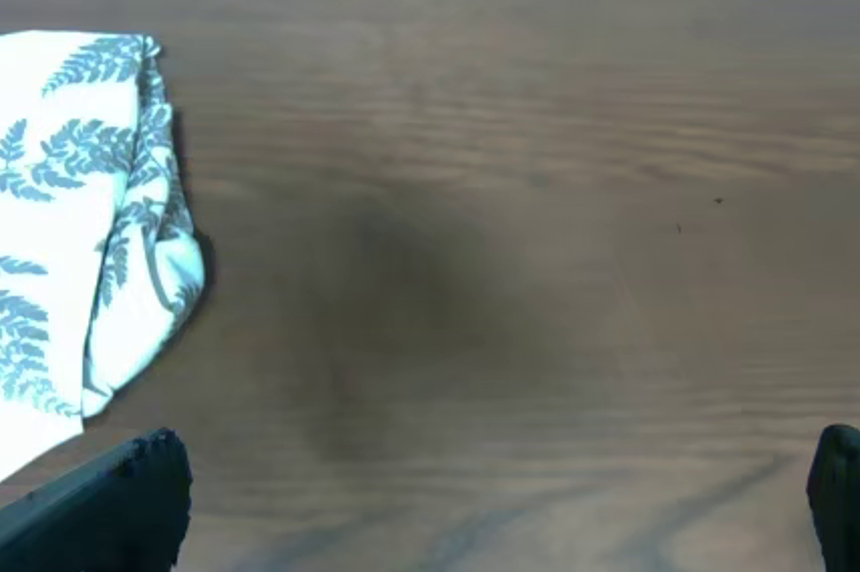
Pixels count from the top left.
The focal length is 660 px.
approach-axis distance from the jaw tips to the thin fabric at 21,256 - 19.4 cm.
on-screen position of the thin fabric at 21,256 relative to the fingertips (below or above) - Above.
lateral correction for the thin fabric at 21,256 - Left.
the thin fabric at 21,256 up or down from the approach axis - Down.
